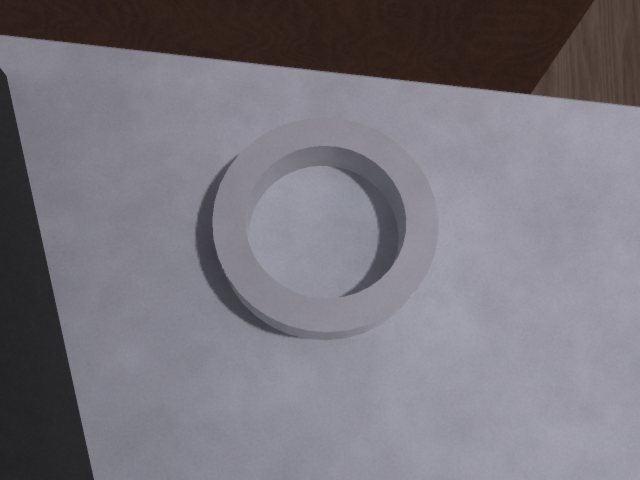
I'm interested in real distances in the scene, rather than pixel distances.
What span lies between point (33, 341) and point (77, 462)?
0.182ft

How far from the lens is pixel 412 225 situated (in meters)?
0.31

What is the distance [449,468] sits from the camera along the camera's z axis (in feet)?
0.99

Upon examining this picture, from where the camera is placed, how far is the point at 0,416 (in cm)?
21.7

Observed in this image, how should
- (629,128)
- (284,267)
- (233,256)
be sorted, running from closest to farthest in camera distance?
(233,256)
(284,267)
(629,128)

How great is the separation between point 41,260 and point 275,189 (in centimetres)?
11.9

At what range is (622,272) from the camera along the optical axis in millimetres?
333

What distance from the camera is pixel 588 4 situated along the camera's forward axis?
598 millimetres

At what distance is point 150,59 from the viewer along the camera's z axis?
35.9 cm

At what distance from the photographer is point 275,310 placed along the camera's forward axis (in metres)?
0.30

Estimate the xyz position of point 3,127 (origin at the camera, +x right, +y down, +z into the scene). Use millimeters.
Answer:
(-153, -55, 319)

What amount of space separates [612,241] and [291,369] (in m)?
0.18

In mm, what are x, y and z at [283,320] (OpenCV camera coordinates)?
(-16, 36, 295)

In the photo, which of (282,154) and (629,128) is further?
(629,128)

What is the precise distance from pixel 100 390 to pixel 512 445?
193 millimetres

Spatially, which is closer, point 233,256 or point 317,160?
point 233,256

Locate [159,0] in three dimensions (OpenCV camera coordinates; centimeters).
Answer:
(-16.1, -24.0, 65.8)

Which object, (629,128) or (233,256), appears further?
(629,128)

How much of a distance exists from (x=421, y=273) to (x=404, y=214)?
30 mm

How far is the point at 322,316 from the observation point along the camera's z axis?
0.30m

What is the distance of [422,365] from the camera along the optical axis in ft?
1.03

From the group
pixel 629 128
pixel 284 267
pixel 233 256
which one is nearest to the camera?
pixel 233 256

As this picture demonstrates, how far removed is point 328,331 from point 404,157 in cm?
9.3
